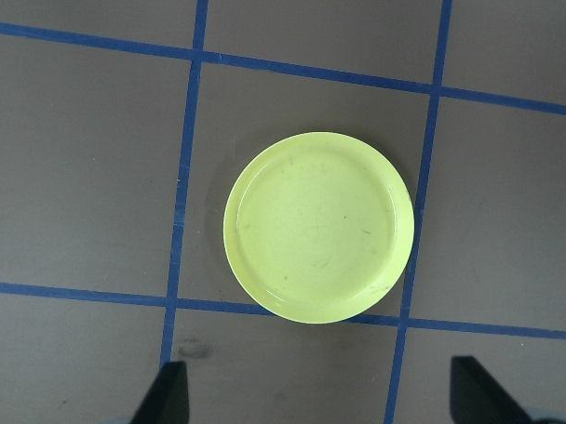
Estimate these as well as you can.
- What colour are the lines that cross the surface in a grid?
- The lines are blue.
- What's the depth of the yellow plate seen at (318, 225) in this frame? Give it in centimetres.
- 42.7 cm
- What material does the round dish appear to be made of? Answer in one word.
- Plastic
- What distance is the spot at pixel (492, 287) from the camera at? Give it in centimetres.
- 45.5 cm
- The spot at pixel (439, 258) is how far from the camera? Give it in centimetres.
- 44.6 cm
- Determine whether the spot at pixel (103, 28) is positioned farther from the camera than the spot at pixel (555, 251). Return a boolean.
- false
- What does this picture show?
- A round, pale yellow-green plate sits on a grey-brown surface marked with a grid of blue lines, with dark gripper tips at the lower edge.
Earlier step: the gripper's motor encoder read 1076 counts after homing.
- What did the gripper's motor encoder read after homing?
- It read 1076 counts.
